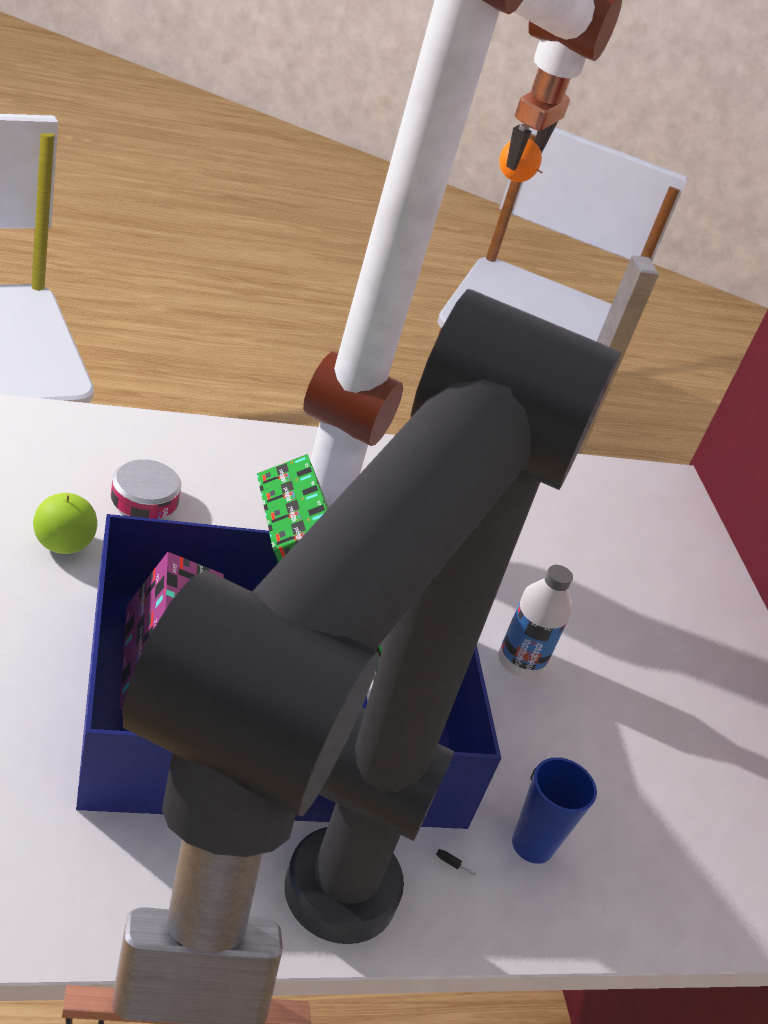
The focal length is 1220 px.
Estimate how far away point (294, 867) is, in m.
1.150
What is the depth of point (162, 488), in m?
1.512
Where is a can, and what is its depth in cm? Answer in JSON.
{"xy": [145, 489], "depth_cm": 150.4}
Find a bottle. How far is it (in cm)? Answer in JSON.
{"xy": [537, 624], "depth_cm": 140.6}
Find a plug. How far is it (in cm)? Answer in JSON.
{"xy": [453, 861], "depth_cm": 122.9}
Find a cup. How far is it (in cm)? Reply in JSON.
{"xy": [547, 818], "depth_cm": 120.4}
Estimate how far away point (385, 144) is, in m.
4.681
